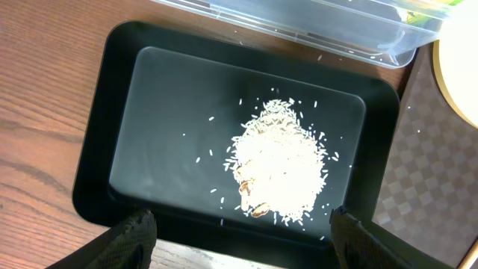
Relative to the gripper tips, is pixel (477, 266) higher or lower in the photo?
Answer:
lower
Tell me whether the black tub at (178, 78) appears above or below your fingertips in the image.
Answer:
above
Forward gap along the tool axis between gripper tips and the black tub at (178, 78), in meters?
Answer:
approx. 0.18 m
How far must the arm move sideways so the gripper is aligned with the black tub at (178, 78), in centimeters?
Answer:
left by 6 cm
